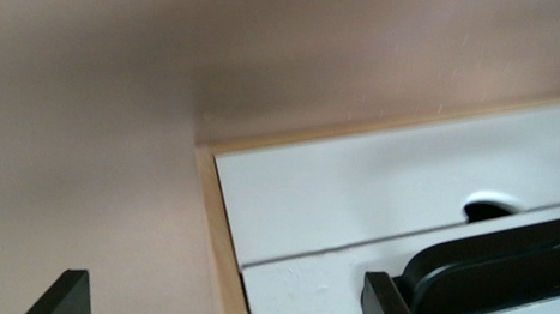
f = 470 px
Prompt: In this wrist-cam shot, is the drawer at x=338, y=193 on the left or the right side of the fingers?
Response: right

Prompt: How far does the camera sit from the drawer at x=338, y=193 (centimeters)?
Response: 29.7

